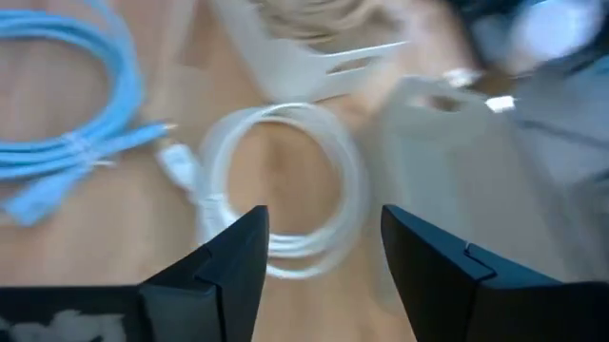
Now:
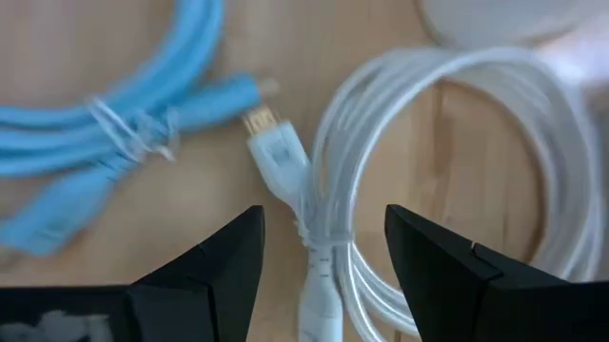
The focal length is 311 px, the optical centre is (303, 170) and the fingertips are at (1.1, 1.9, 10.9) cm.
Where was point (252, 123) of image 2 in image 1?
[161, 144]
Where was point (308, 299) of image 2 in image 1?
[199, 235]
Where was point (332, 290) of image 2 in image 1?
[215, 226]
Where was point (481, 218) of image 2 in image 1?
[304, 193]
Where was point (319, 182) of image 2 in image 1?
[202, 172]
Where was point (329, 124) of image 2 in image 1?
[206, 142]
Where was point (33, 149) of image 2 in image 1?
[24, 162]
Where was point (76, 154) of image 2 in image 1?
[51, 165]
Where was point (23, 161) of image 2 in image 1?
[17, 169]
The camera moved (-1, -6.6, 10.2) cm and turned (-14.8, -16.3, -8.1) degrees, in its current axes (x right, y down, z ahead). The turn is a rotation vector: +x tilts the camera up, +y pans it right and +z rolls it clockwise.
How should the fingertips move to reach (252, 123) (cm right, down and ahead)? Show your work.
In image 1: (161, 144)
Lens distortion: small
With the camera's turn undone = (161, 144) rotated by (14.8, 16.3, 8.1) degrees = (263, 51)
Parallax in y = 51 - 123 = -72 px
Pixels from centre = 51 - 170 = -119 px
Depth = (focal length × move down - pixels from centre × move ahead) / parallax = (311 × (-6.6) - (-119) × 10.2) / (-72) = (-2052.6 - (-1213.8)) / (-72) = -838.8 / (-72) = 11.6 cm
Right of the camera = (x - centre x) × depth / focal length = (252 - 303) × 11.6 / 311 = -1.9 cm
Down from the camera = (y - centre y) × depth / focal length = (123 - 170) × 11.6 / 311 = -1.8 cm
Offset = (right, down, depth) - fingertips = (-1.9, -1.8, 11.6) - (1.1, 1.9, 10.9) = (-3.0, -3.7, 0.7) cm
Is that point where the fingertips would close? no
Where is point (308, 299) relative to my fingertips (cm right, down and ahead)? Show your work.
In image 1: (199, 235)
Lens distortion: small
With the camera's turn undone = (199, 235) rotated by (14.8, 16.3, 8.1) degrees = (290, 144)
Parallax in y = 144 - 299 = -155 px
Pixels from centre = 144 - 170 = -26 px
Depth = (focal length × move down - pixels from centre × move ahead) / parallax = (311 × (-6.6) - (-26) × 10.2) / (-155) = (-2052.6 - (-265.2)) / (-155) = -1787.4 / (-155) = 11.5 cm
Right of the camera = (x - centre x) × depth / focal length = (308 - 303) × 11.5 / 311 = 0.2 cm
Down from the camera = (y - centre y) × depth / focal length = (299 - 170) × 11.5 / 311 = 4.8 cm
Offset = (right, down, depth) - fingertips = (0.2, 4.8, 11.5) - (1.1, 1.9, 10.9) = (-0.9, 2.9, 0.6) cm
Is that point where the fingertips would close? no
